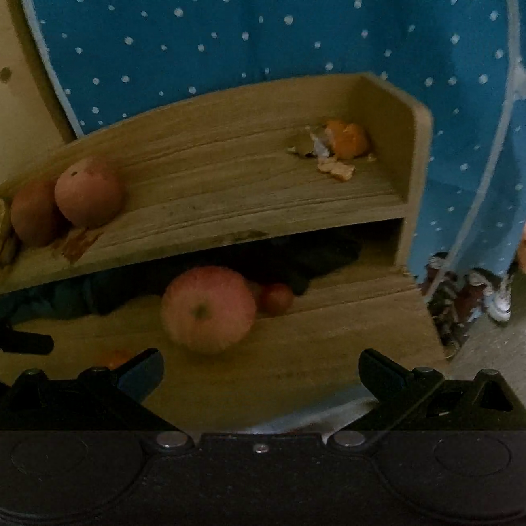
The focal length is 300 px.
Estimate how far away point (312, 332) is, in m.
0.222
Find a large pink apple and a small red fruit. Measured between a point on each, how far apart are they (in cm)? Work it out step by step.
Large pink apple: at (208, 310), depth: about 19.0 cm
Small red fruit: at (277, 298), depth: about 22.8 cm
Difference across the image: about 4.6 cm
Depth difference = 22.8 - 19.0 = 3.8 cm
Distance = sqrt(difference across the image^2 + depth difference^2) = sqrt(4.6^2 + 3.8^2) = 6.0 cm
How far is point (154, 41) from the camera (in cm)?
18.3
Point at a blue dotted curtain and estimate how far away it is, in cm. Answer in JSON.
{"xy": [258, 53], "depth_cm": 20.7}
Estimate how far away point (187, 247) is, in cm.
21.6
